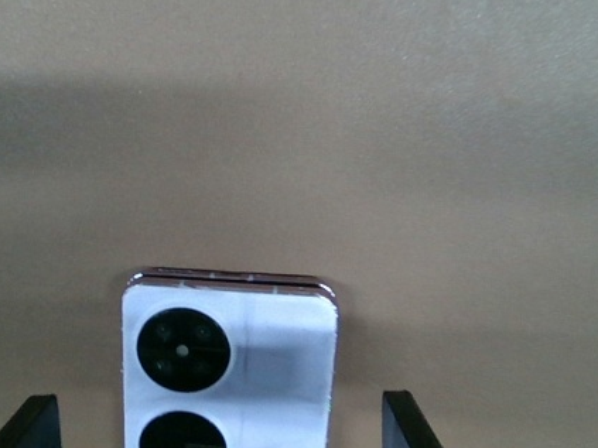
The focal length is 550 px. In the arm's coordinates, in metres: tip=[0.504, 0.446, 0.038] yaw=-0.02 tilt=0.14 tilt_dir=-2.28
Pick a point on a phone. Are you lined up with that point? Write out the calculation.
Phone: at (228, 387)
Spot straight below the gripper: (230, 367)
Offset right in the picture ≈ -0.001 m
Offset up in the picture ≈ -0.008 m
Picture right, in the arm's axes = (cos(yaw), sin(yaw)) = (cos(-0.02), sin(-0.02)) = (1.000, -0.020)
Picture up, in the arm's axes = (-sin(yaw), cos(yaw)) = (0.020, 1.000)
Move = offset right × picture right + offset up × picture up = -0.001 × (1.000, -0.020) + (-0.008) × (0.020, 1.000) = (-0.001, -0.008) m
Goal = tip + move = (0.504, 0.446) + (-0.001, -0.008) = (0.503, 0.438) m
Length of the move = √((-0.001)² + (-0.008)²) = 0.008 m
Lined up (within 0.02 m)? 0.008 < 0.02, so yes
